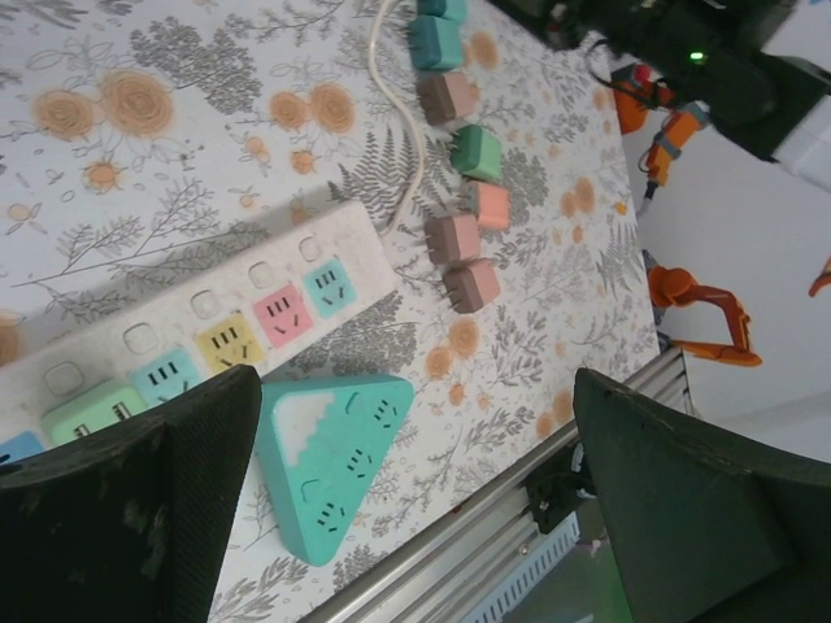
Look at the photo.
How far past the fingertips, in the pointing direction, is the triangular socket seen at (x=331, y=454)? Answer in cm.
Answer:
7.1
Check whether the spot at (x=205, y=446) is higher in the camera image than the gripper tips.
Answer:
no
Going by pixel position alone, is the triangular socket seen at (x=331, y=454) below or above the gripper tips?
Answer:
below
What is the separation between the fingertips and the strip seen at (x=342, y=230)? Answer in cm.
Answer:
24.8
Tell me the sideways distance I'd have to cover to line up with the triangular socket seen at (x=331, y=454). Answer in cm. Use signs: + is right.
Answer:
-5.8
